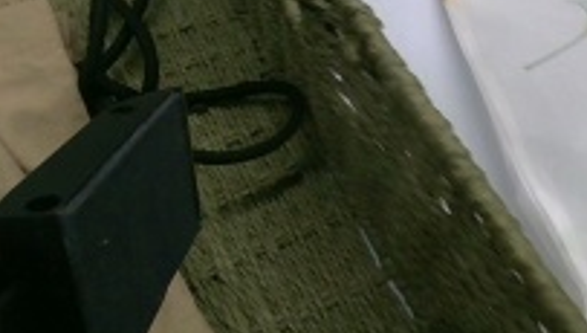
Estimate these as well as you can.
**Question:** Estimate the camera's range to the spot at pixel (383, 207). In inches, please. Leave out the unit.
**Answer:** 8.4

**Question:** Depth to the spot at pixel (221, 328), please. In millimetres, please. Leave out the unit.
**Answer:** 239

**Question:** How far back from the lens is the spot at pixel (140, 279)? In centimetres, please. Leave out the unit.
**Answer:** 8.5

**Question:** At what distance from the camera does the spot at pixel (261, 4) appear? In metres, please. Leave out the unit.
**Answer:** 0.250

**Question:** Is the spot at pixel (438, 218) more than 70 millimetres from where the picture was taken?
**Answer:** yes

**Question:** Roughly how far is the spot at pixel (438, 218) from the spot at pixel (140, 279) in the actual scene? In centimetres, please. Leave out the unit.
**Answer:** 9.7

